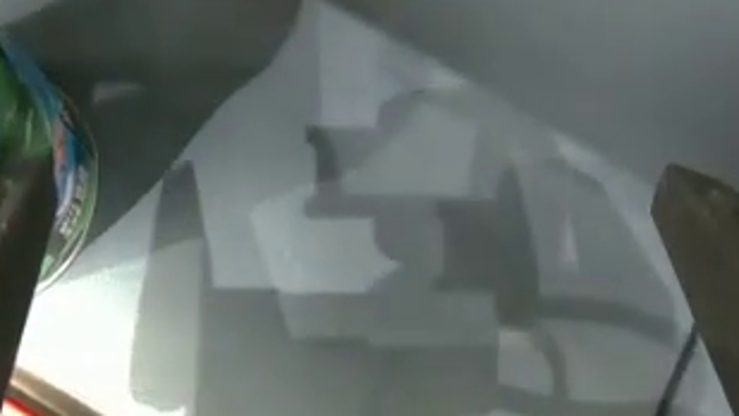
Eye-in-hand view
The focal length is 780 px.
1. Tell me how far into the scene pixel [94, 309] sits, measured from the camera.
0.198m
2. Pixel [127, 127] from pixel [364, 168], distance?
0.067m
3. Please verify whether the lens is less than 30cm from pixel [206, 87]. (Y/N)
Y
